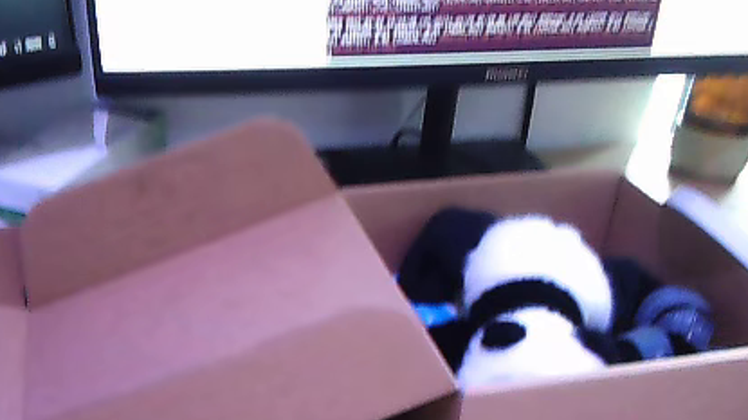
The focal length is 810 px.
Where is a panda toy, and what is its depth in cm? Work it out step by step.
Pixel: (534, 294)
Endpoints: (462, 302), (611, 302)
Size in pixels = 611 - 462 = 149 px
Physical size ≈ 8.4 cm
Distance = focal length * physical size / size in pixels = 810 * 8.4 / 149 = 45.7 cm
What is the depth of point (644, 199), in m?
0.537
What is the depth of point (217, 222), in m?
0.483
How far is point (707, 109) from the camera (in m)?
0.703
